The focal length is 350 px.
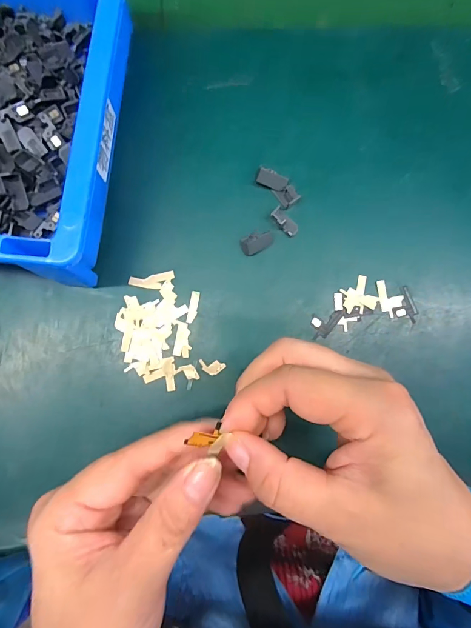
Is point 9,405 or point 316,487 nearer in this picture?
point 316,487

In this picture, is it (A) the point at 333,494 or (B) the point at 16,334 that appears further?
(B) the point at 16,334

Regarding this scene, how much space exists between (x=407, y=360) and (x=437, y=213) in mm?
110

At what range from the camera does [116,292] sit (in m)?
0.241

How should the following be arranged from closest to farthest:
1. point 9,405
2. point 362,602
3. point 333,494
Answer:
point 333,494
point 9,405
point 362,602

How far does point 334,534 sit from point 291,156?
22.8 cm

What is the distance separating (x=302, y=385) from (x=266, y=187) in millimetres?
163

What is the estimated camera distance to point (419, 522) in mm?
124

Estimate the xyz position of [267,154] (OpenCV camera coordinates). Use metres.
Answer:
(0.023, -0.116, 0.249)

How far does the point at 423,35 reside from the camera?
0.265 meters

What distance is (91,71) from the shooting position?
0.614ft

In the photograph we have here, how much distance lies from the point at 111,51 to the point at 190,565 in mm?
369

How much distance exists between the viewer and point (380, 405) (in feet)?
0.410

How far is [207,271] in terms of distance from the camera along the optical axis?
0.796 feet

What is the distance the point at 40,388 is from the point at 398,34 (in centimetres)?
37.4

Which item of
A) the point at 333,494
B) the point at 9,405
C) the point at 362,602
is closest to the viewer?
the point at 333,494

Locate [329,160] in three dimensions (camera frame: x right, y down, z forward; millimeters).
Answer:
(68, -111, 248)

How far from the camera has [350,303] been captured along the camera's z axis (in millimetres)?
243

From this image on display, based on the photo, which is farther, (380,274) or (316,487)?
(380,274)

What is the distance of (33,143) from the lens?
0.743 feet

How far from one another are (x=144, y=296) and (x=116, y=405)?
74 mm

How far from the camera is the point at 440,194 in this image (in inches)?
9.95

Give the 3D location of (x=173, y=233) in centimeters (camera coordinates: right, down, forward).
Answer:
(-4.3, -5.7, 24.5)
